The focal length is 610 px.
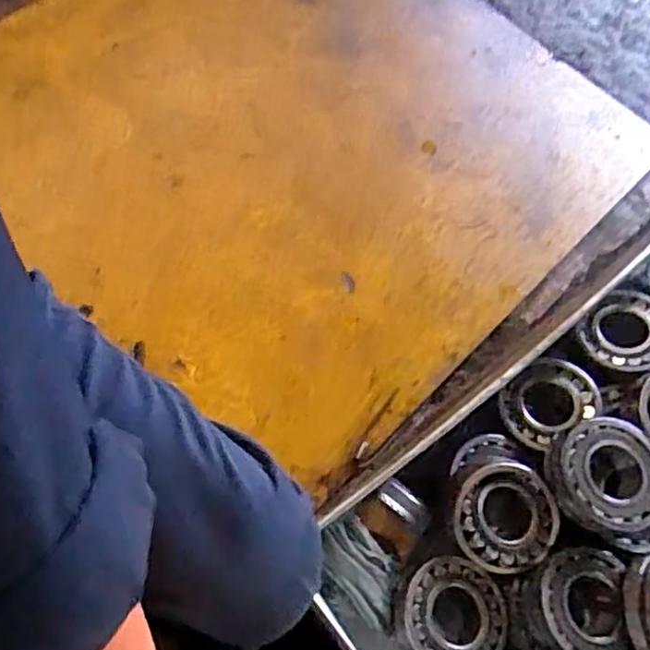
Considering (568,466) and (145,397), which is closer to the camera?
(145,397)

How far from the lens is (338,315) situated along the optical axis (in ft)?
3.13

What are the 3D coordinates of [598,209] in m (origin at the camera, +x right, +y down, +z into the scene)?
(0.461, -0.200, 1.071)

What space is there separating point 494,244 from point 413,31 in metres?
0.45

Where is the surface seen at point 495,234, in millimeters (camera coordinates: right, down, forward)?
(282, -154, 1042)

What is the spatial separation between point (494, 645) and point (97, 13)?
3.828 ft

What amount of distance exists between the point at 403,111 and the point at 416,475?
66.5cm

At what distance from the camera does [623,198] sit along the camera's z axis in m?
1.10

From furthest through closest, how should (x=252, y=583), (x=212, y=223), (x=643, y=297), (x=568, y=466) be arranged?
1. (x=212, y=223)
2. (x=643, y=297)
3. (x=568, y=466)
4. (x=252, y=583)

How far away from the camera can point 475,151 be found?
1.09 meters

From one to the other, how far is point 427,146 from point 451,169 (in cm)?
5.9

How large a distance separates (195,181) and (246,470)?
68.6 cm

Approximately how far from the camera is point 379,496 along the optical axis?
2.451 feet

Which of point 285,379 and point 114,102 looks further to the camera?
point 114,102

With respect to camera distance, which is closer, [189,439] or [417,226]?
[189,439]

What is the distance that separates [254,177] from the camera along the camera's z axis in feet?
3.31

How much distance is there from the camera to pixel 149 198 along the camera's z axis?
0.99 m

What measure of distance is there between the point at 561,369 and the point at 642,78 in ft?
2.49

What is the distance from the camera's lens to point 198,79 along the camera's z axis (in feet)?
3.46

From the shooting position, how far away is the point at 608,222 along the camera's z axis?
1082 millimetres

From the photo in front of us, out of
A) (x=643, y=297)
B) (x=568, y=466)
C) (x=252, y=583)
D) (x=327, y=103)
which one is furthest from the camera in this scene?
(x=327, y=103)

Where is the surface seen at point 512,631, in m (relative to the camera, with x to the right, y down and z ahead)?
(0.198, 0.326, 0.707)

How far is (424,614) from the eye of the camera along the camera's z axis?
0.69 metres
